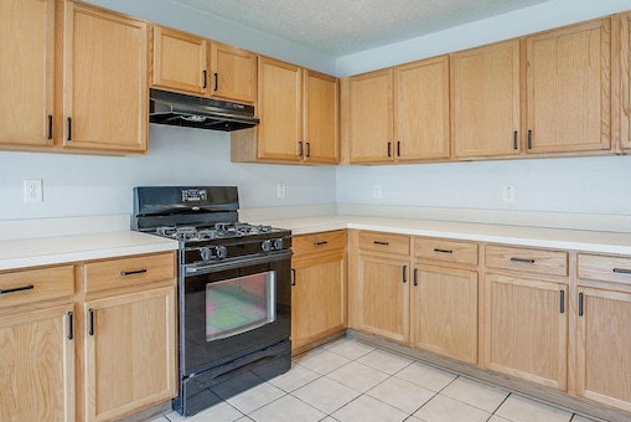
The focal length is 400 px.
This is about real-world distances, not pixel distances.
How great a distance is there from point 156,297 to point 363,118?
7.15ft

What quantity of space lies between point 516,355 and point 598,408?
1.39 feet

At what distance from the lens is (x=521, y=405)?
90.7 inches

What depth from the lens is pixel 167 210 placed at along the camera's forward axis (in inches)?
101

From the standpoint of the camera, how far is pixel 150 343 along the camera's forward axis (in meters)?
2.06

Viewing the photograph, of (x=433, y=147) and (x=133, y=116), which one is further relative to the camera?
(x=433, y=147)

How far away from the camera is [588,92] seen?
2.29 m

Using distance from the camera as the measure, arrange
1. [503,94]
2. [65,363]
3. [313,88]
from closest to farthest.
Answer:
[65,363] < [503,94] < [313,88]

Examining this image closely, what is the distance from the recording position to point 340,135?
3.54 m

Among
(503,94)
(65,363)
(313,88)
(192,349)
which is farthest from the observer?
(313,88)

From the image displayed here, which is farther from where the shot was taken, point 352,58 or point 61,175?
point 352,58

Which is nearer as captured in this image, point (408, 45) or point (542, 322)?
point (542, 322)

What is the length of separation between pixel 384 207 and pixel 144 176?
6.69ft

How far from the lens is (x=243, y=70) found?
8.90 ft

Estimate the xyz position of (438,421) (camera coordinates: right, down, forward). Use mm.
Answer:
(640, 1094, 2145)

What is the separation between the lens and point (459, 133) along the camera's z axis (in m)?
2.82

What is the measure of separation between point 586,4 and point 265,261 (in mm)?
2609

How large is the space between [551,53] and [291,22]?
1.78 meters

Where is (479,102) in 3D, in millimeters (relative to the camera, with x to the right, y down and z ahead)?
(1117, -745, 2715)

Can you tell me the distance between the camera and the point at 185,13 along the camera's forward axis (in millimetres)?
2709

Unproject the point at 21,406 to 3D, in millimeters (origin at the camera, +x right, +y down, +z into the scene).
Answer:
(-1227, 812, 1684)

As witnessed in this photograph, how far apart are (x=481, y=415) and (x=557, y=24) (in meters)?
2.48

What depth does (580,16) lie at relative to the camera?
2540mm
